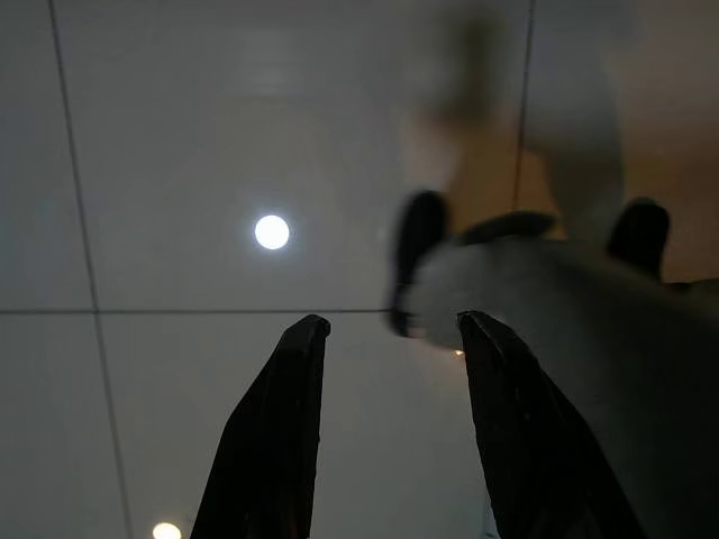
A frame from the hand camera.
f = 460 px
- Now find how far the spot at pixel (506, 401) is from the spot at pixel (111, 370). I need it in m. Answer in a sentence.
- The segment joining the spot at pixel (111, 370) and the spot at pixel (506, 401) has a length of 0.724 meters.
- Determine the distance from the spot at pixel (370, 305) to the spot at pixel (511, 204). I need it in m. Answer in a sentence.
- Taking depth into account, the spot at pixel (370, 305) and the spot at pixel (511, 204) are 0.238 meters apart.
- From this vantage point, how far off is the spot at pixel (370, 305) (m)? Answer in a sentence.
- The spot at pixel (370, 305) lies at roughly 0.637 meters from the camera.
- Guess how far the spot at pixel (506, 401) is from the lens. I need it in m. Answer in a sentence.
- Measured from the camera, the spot at pixel (506, 401) is 0.080 meters away.
- Out of the spot at pixel (111, 370) and the spot at pixel (494, 489), which one is the farther away? Answer in a sentence.
- Of the spot at pixel (111, 370) and the spot at pixel (494, 489), the more distant from the viewpoint is the spot at pixel (111, 370).
- The spot at pixel (269, 425) from the spot at pixel (494, 489), distance (m)? Answer in a sentence.
- Measured in 3D, the distance from the spot at pixel (269, 425) to the spot at pixel (494, 489) is 0.044 meters.
- Let me know the depth of the spot at pixel (511, 204). I need it in m. Answer in a sentence.
- Seen from the camera, the spot at pixel (511, 204) lies at a depth of 0.615 meters.
